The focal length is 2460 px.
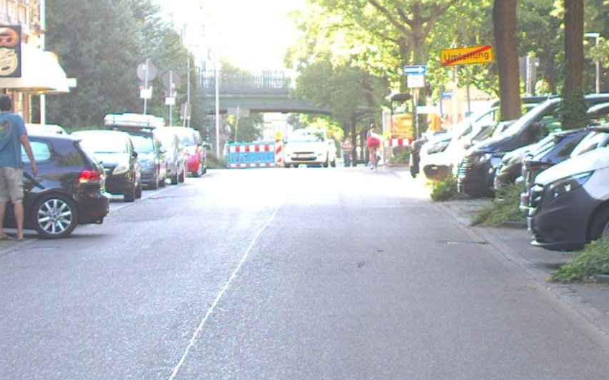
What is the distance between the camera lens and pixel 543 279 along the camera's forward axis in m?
23.9

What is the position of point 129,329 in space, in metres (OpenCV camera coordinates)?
(-1.29, 1.02, 18.25)

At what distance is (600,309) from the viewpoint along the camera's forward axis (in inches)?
788

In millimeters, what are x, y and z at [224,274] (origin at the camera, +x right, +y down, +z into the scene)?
(-788, 828, 24300)

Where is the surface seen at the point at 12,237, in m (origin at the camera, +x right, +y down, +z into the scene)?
(-3.78, 0.61, 32.05)

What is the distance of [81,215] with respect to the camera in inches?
1343

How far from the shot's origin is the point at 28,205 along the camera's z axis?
1327 inches

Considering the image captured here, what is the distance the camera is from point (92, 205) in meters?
34.1

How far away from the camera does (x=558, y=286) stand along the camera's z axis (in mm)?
22754

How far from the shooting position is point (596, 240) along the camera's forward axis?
24791 millimetres

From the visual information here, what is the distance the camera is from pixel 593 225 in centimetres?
2465

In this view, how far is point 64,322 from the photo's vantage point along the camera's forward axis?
1908 cm
